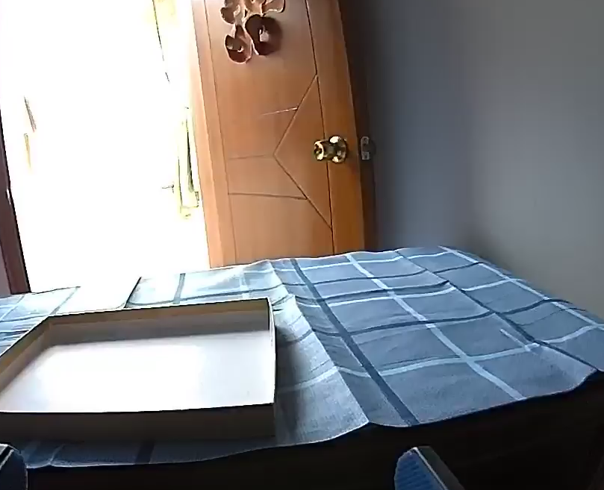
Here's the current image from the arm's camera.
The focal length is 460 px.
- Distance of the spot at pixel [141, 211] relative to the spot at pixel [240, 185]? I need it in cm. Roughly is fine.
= 68
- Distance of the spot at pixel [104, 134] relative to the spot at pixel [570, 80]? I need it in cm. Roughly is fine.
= 179
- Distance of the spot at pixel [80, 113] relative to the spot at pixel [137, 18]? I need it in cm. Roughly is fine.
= 52
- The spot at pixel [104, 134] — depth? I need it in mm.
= 1856
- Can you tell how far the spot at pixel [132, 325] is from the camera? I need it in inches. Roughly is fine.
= 22
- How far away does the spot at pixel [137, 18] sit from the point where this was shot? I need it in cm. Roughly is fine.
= 183
